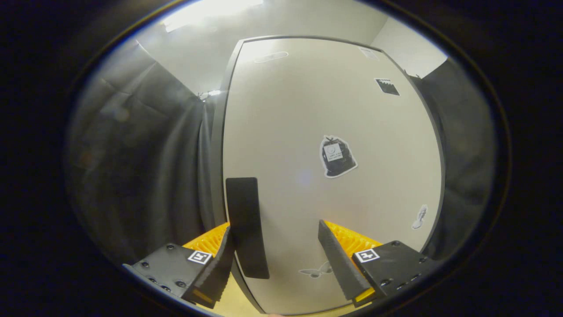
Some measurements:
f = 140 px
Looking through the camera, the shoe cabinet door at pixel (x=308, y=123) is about 6.9in away.
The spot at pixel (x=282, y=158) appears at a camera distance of 6.7in.
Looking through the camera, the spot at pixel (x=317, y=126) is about 6.8in away.
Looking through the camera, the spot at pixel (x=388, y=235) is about 5.5in away.
